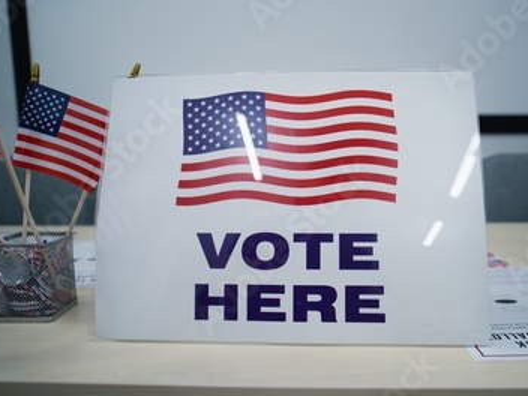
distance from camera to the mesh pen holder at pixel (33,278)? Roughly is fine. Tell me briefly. About 61 centimeters.
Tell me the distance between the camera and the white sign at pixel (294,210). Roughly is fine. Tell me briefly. The depth is 58 centimeters.
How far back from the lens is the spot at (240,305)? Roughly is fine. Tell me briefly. Maybe 57 centimeters.
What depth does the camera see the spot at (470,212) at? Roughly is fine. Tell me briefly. Close to 57 centimeters.
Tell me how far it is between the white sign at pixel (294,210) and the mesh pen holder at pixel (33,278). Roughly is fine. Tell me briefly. roughly 32 centimeters
